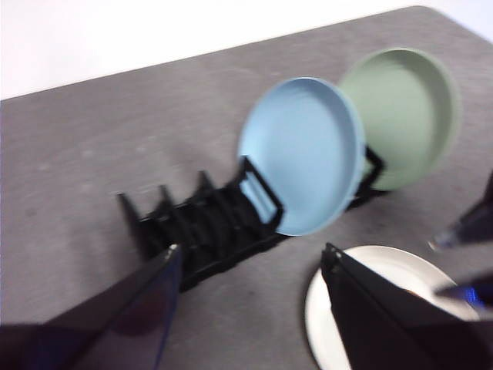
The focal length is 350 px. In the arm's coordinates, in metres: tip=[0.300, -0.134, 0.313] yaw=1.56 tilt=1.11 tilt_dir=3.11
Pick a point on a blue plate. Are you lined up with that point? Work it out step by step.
Blue plate: pixel (305, 153)
Where the gripper would land if lowered straight down: below the image
Error right in the image ≈ 0.079 m
Error up in the image ≈ 0.275 m
Image right, in the arm's axes = (cos(yaw), sin(yaw)) = (cos(1.56), sin(1.56)) = (0.011, 1.000)
Image up, in the arm's axes = (-sin(yaw), cos(yaw)) = (-1.000, 0.011)
Move = error right × image right + error up × image up = 0.079 × (0.011, 1.000) + 0.275 × (-1.000, 0.011) = (-0.274, 0.082) m
Goal = tip + move = (0.300, -0.134) + (-0.274, 0.082) = (0.026, -0.052) m
Length of the move = √((-0.274)² + 0.082²) = 0.286 m
Lined up (within 0.02 m)? 0.286 ≥ 0.02, so no
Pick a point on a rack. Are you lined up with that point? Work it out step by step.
Rack: pixel (209, 232)
Where the gripper would land if lowered straight down: below the image
Error right in the image ≈ -0.046 m
Error up in the image ≈ 0.205 m
Image right, in the arm's axes = (cos(yaw), sin(yaw)) = (cos(1.56), sin(1.56)) = (0.011, 1.000)
Image up, in the arm's axes = (-sin(yaw), cos(yaw)) = (-1.000, 0.011)
Move = error right × image right + error up × image up = -0.046 × (0.011, 1.000) + 0.205 × (-1.000, 0.011) = (-0.206, -0.044) m
Goal = tip + move = (0.300, -0.134) + (-0.206, -0.044) = (0.094, -0.178) m
Length of the move = √((-0.206)² + (-0.044)²) = 0.211 m
Lined up (within 0.02 m)? 0.211 ≥ 0.02, so no
